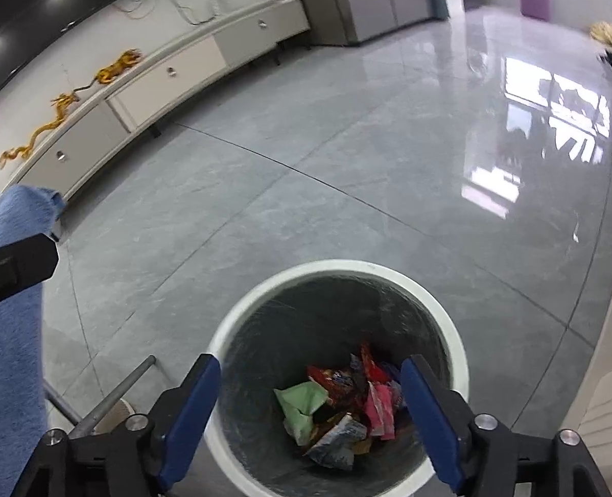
what depth is pixel (68, 163) at
Use centimeters. Roughly is fine.
109
Depth reading at pixel (426, 57)? Use centimeters. Roughly is fine.
124
Does pixel (87, 103) appear deeper in the image than pixel (120, 344)?
Yes
